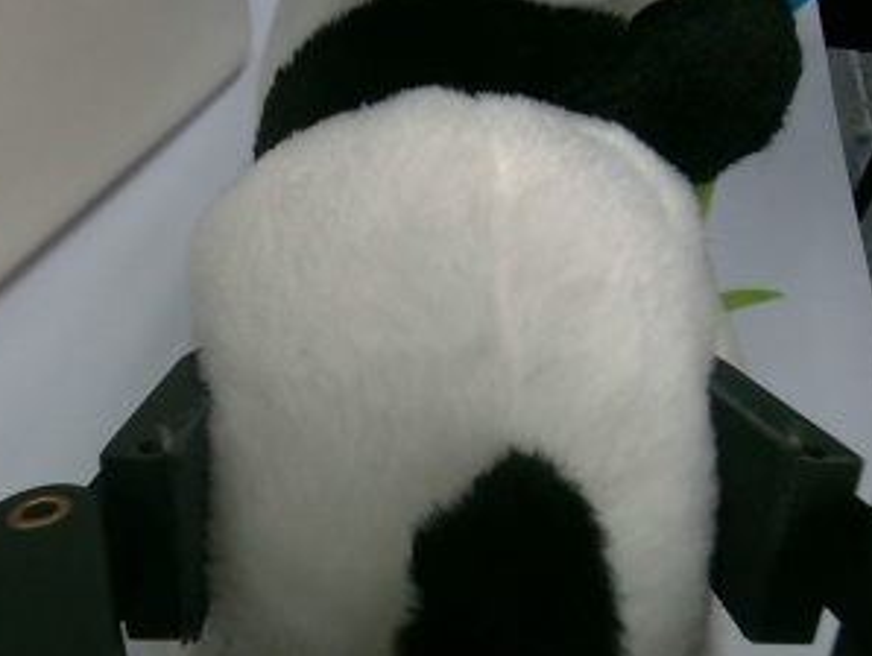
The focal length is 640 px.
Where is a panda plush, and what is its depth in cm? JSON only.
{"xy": [457, 352], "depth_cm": 7.6}
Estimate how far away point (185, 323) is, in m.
0.24
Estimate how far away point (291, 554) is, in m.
0.08
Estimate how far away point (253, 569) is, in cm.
8.1
